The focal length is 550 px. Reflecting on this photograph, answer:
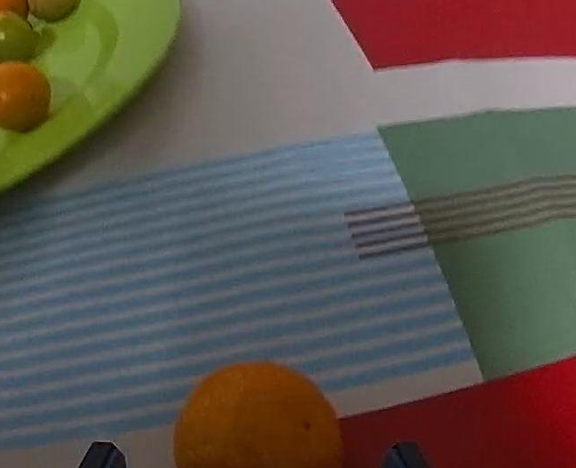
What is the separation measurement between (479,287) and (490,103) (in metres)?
0.10

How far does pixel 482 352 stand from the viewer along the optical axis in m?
0.15

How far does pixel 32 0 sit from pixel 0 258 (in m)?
0.17

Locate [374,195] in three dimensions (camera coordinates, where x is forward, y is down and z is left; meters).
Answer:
(0.192, -0.014, -0.031)

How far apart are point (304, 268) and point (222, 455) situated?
78mm

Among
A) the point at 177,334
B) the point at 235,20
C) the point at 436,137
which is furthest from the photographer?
the point at 235,20

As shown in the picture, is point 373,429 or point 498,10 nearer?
point 373,429

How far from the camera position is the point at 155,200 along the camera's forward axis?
0.20 meters

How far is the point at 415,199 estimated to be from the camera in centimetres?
19.0

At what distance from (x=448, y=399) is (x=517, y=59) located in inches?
7.03

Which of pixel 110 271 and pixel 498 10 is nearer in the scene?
pixel 110 271

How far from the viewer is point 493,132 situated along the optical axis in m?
0.21

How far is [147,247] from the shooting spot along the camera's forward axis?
7.16 inches

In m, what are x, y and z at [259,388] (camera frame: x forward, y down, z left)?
(0.115, 0.033, 0.006)

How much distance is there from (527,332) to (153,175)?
0.470 ft

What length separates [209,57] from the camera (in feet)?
0.82

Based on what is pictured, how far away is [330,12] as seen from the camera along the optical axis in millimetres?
269

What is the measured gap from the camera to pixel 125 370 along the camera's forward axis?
0.15 metres

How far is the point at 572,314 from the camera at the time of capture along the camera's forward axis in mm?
160

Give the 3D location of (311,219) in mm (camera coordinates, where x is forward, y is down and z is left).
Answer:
(186, -5, -8)

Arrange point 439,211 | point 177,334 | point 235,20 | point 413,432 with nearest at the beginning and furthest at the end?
point 413,432 < point 177,334 < point 439,211 < point 235,20

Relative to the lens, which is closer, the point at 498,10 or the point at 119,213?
the point at 119,213

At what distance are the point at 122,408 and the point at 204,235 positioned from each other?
0.07m
